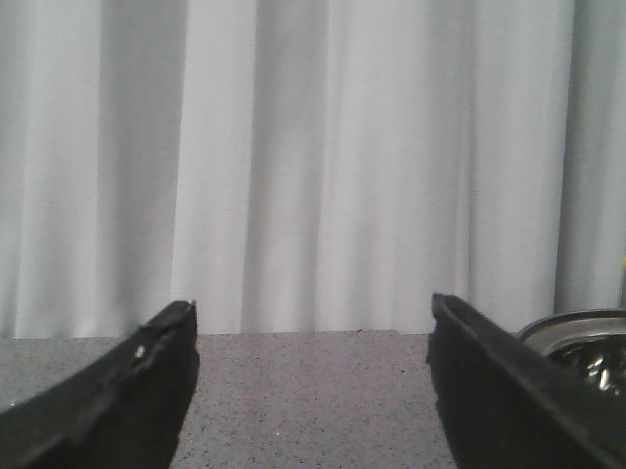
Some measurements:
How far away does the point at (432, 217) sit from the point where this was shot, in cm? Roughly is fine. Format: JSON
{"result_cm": 61}
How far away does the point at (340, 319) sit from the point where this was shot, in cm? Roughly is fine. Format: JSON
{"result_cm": 65}
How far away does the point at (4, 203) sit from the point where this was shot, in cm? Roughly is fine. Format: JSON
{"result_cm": 61}
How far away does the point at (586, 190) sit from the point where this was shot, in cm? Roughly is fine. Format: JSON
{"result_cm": 65}
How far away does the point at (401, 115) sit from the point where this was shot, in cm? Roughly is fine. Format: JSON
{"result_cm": 58}
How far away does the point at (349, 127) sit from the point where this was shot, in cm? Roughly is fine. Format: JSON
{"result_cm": 59}
